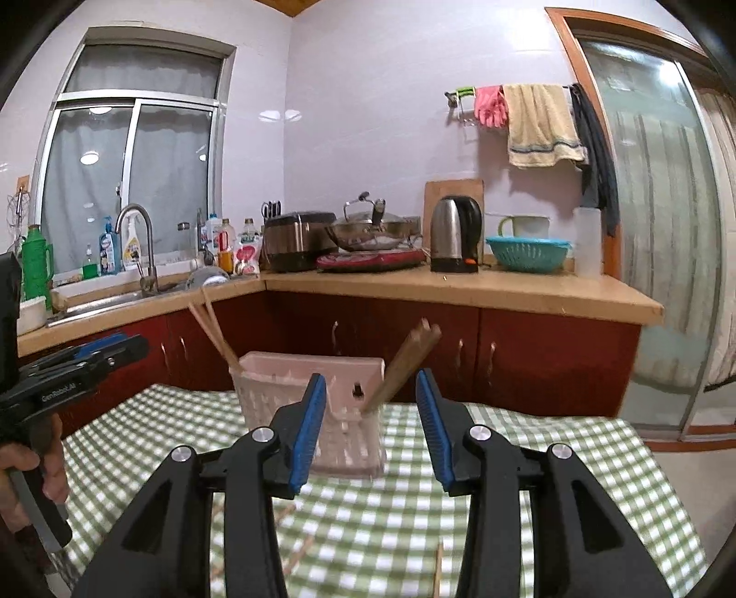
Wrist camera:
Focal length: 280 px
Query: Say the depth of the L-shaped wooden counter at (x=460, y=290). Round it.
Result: Estimated at 56 cm.
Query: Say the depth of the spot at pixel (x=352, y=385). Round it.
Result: Estimated at 34 cm.
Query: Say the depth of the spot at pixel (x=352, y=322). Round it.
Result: Estimated at 76 cm.
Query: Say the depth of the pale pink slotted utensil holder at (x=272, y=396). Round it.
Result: Estimated at 30 cm.
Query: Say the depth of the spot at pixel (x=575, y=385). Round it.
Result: Estimated at 47 cm.
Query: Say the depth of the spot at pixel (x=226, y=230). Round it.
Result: Estimated at 115 cm.
